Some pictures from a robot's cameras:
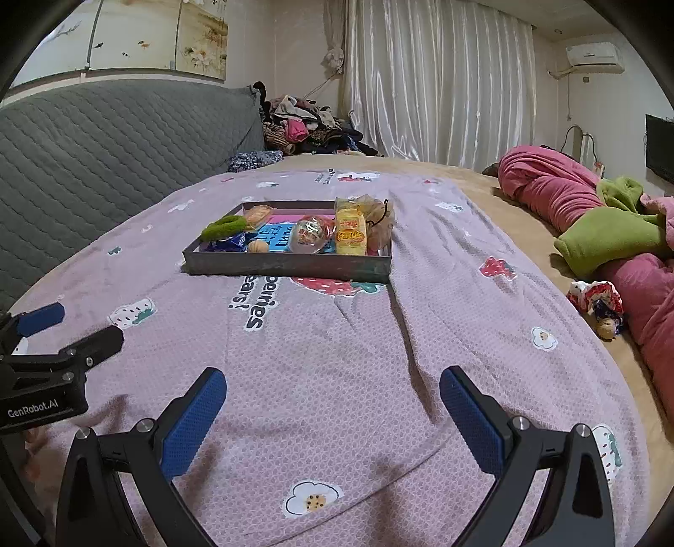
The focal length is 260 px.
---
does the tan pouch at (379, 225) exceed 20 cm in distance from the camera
yep
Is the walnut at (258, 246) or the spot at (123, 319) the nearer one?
the spot at (123, 319)
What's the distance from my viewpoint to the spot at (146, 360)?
~19.3 cm
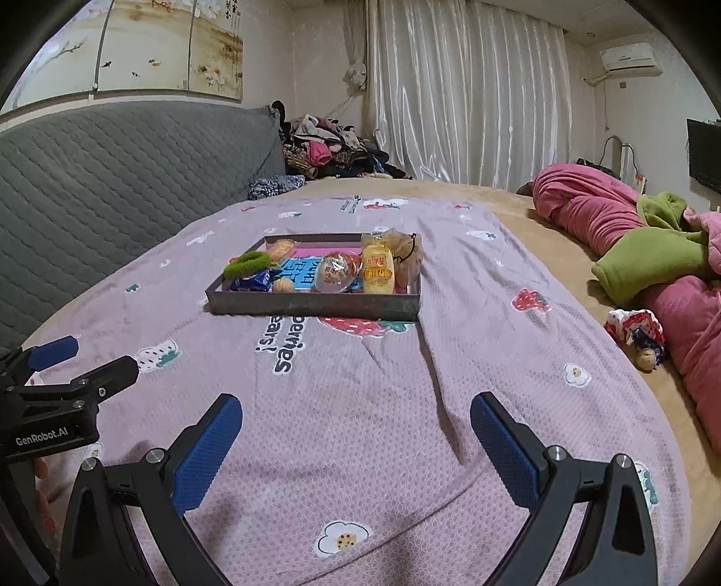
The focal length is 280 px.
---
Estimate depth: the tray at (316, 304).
~34.6 cm
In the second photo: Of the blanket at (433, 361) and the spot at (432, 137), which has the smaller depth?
the blanket at (433, 361)
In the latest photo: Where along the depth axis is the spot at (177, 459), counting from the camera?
~6.1 cm
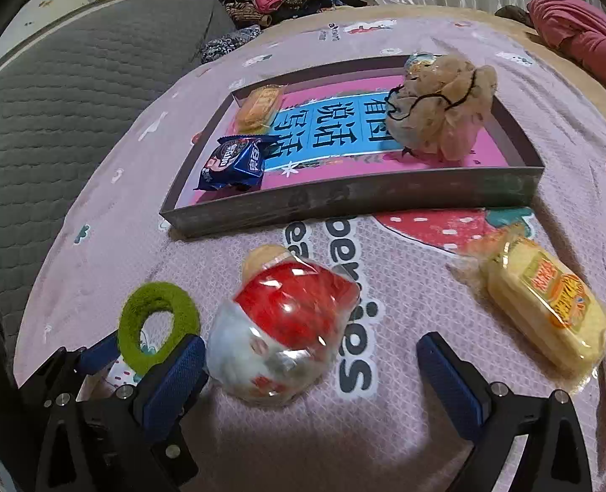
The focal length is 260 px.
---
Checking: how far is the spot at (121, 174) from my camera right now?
~36.3 cm
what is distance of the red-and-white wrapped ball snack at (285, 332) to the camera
~9.8 cm
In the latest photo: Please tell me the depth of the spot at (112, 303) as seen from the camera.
~19.5 cm
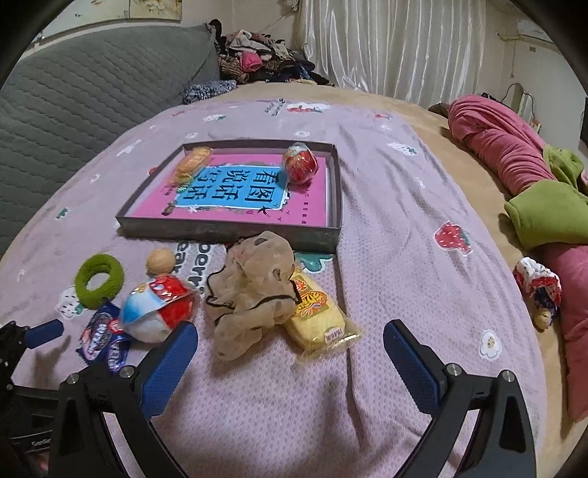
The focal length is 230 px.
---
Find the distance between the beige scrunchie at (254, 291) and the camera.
~12.5 cm
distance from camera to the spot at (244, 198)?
~30.2 cm
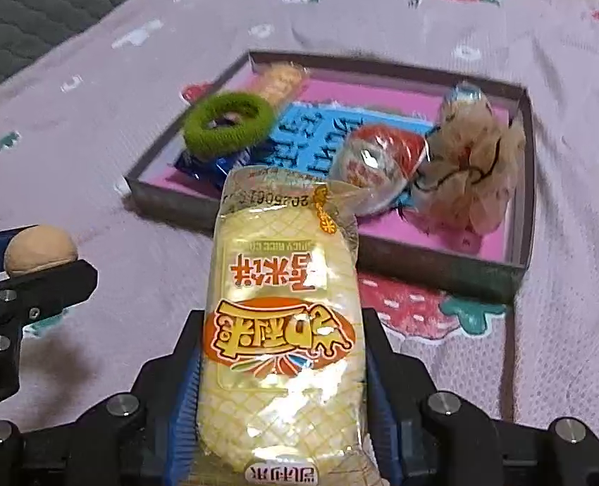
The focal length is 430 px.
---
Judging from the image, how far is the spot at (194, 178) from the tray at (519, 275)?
~26.0 cm
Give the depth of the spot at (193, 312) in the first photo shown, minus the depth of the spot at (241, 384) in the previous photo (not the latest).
11.9 cm
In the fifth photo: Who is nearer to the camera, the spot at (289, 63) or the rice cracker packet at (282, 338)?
the rice cracker packet at (282, 338)
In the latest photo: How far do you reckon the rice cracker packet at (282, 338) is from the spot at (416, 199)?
~22.8 cm
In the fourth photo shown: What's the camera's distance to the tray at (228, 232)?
~24.2 cm
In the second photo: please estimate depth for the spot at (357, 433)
~19.2 cm
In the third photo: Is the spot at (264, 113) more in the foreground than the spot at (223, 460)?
nope
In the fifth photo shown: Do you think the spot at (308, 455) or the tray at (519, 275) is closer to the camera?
the spot at (308, 455)
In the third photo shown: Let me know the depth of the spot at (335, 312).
~10.9 cm
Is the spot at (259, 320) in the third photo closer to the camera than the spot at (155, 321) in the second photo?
yep
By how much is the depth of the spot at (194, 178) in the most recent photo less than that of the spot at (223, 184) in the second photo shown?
69.3 cm
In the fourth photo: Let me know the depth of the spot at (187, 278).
~21.5 cm
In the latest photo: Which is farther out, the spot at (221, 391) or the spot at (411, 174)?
the spot at (411, 174)
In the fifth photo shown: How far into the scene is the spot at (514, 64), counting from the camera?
~42.5 cm
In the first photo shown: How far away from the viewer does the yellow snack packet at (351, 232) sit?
~32.5 cm
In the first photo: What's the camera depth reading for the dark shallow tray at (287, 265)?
~32.7 cm
